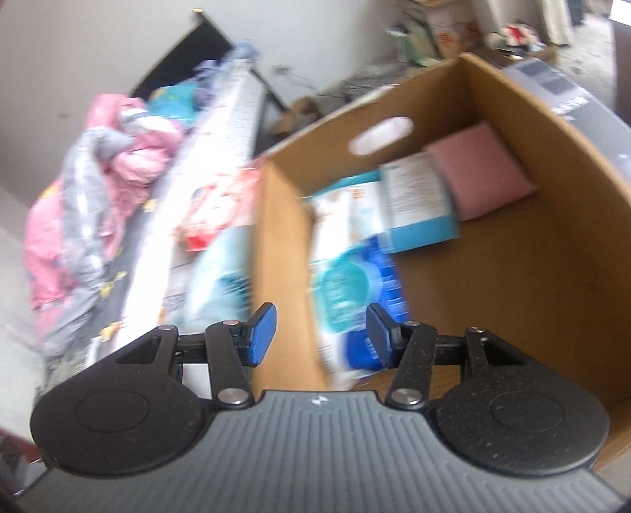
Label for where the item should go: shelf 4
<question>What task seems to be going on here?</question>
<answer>packing or unpacking a box</answer>
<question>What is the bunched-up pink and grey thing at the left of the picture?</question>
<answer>It is a crumpled blanket or quilt.</answer>
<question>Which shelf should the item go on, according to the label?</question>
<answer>shelf 4</answer>
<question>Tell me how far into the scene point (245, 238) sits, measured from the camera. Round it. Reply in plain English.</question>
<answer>The depth is 13 inches.</answer>
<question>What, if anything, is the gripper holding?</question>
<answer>The gripper isn't holding anything.</answer>
